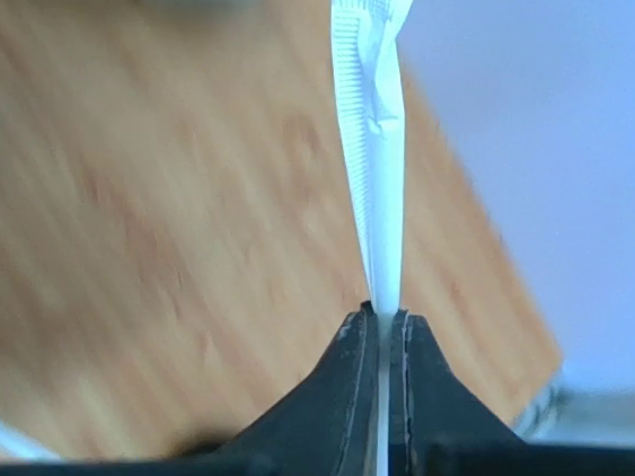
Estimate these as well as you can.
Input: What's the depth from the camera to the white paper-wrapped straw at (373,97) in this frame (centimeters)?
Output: 14.1 centimeters
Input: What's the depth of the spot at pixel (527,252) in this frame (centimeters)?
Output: 75.8 centimeters
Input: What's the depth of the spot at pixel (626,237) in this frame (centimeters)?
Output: 65.3 centimeters
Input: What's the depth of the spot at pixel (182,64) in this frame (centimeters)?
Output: 61.6 centimeters
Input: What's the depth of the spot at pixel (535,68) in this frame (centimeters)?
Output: 63.0 centimeters
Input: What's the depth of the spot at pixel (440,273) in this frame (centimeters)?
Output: 72.0 centimeters
